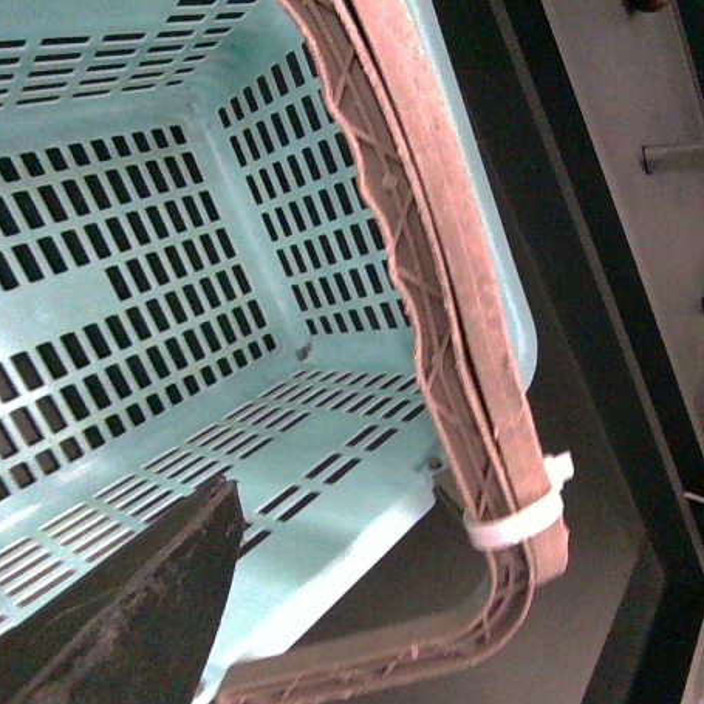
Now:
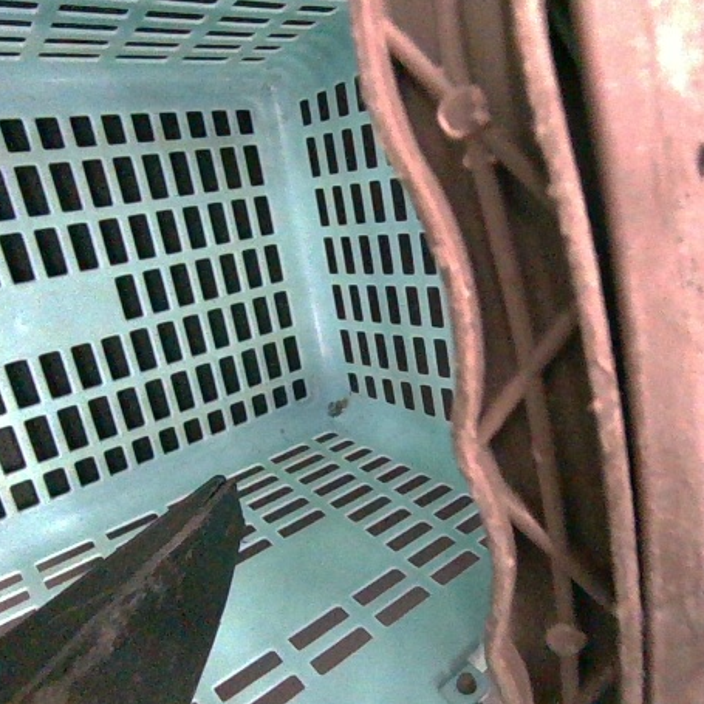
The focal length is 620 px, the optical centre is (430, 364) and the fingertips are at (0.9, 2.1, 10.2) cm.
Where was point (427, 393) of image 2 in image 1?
[370, 312]
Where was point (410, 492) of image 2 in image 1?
[373, 385]
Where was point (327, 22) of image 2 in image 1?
[226, 40]
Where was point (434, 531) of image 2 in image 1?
[395, 399]
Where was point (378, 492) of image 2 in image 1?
[349, 391]
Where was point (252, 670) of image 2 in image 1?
[282, 496]
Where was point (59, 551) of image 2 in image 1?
[109, 485]
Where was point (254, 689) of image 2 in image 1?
[286, 503]
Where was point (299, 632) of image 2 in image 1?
[309, 471]
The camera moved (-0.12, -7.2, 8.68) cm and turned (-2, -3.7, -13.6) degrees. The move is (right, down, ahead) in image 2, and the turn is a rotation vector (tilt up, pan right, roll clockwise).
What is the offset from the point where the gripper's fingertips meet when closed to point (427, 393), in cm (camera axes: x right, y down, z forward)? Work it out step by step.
Same point in image 1: (370, 312)
Lens distortion: small
With the camera's turn undone = (370, 312) rotated by (2, 3.7, 13.6) degrees = (426, 283)
Parallax in y = 283 - 393 = -110 px
Pixels from centre = 283 - 364 = -81 px
Depth = (focal length · move down - pixels from centre · move ahead) / parallax = (620 · (-7.2) - (-81) · 8.68) / (-110) = (-4464 - (-703.08)) / (-110) = -3760.92 / (-110) = 34.2 cm
Right of the camera = (x - centre x) · depth / focal length = (427 - 430) · 34.2 / 620 = -0.2 cm
Down from the camera = (y - centre y) · depth / focal length = (393 - 364) · 34.2 / 620 = 1.6 cm
From the fingertips = (right, down, depth) - fingertips = (-0.2, 1.6, 34.2) - (0.9, 2.1, 10.2) = (-1.1, -0.5, 24.0) cm
Between the fingers? no
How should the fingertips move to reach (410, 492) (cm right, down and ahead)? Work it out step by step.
Same point in image 1: (373, 385)
Lens distortion: small
With the camera's turn undone = (373, 385) rotated by (2, 3.7, 13.6) degrees = (412, 354)
Parallax in y = 354 - 492 = -138 px
Pixels from centre = 354 - 364 = -10 px
Depth = (focal length · move down - pixels from centre · move ahead) / parallax = (620 · (-7.2) - (-10) · 8.68) / (-138) = (-4464 - (-86.8)) / (-138) = -4377.2 / (-138) = 31.7 cm
Right of the camera = (x - centre x) · depth / focal length = (410 - 430) · 31.7 / 620 = -1.0 cm
Down from the camera = (y - centre y) · depth / focal length = (492 - 364) · 31.7 / 620 = 6.5 cm
From the fingertips = (right, down, depth) - fingertips = (-1.0, 6.5, 31.7) - (0.9, 2.1, 10.2) = (-1.9, 4.4, 21.5) cm
Between the fingers? no
